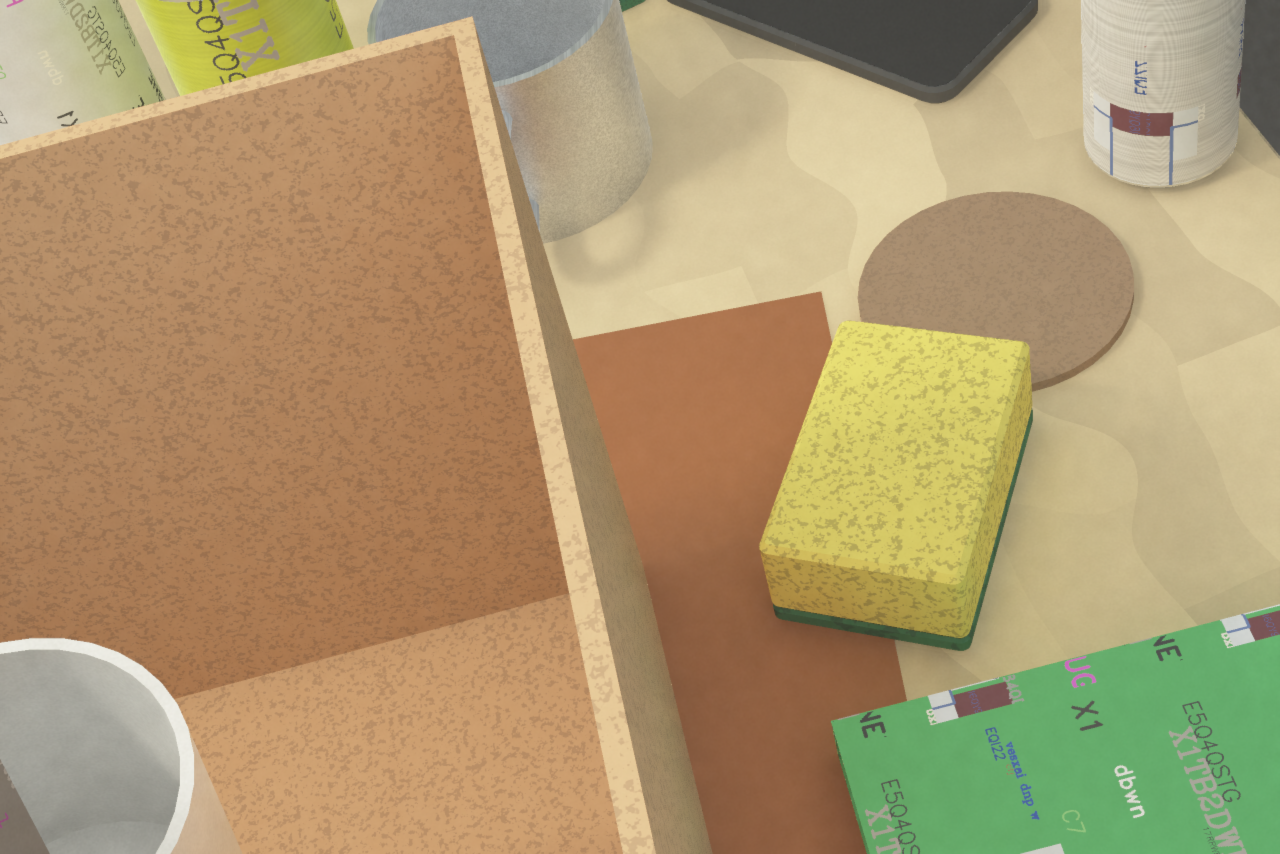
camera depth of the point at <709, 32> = 31.4 inches
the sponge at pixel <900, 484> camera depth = 23.0 inches
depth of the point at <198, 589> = 23.2 inches
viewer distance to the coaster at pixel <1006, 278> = 26.6 inches
